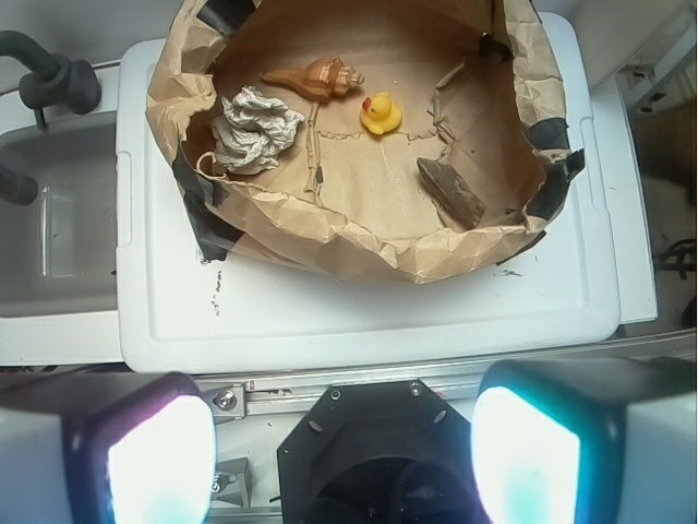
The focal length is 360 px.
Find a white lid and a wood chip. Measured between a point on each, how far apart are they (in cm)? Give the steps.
White lid: pixel (361, 306), depth ~ 29.9 cm
Wood chip: pixel (452, 193), depth ~ 27.3 cm
Gap in the image plane ~ 11.1 cm
Depth gap = 29.9 - 27.3 = 2.6 cm
Total distance = sqrt(gap in the image plane**2 + depth gap**2) = sqrt(11.1**2 + 2.6**2) = 11.4 cm
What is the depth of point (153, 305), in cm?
30.1
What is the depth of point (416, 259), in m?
0.204
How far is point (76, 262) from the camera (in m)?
0.346
